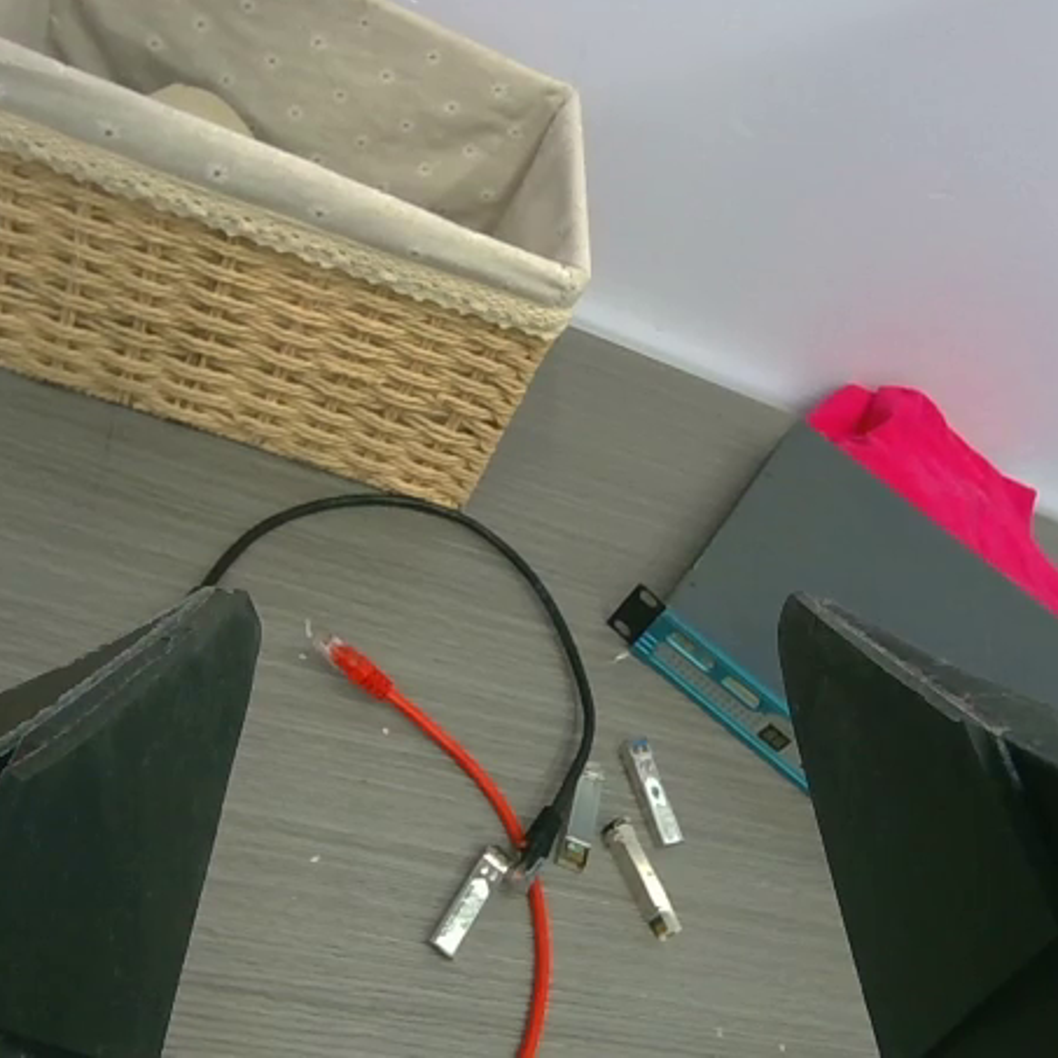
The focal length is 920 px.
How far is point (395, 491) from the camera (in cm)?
55.1
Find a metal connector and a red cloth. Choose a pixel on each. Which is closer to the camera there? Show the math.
Metal connector: at (620, 837), depth ≈ 45.1 cm
Red cloth: at (895, 433), depth ≈ 78.4 cm
Compare the depths: 45.1 < 78.4
Answer: metal connector
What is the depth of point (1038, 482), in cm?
93.3
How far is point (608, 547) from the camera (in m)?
0.60
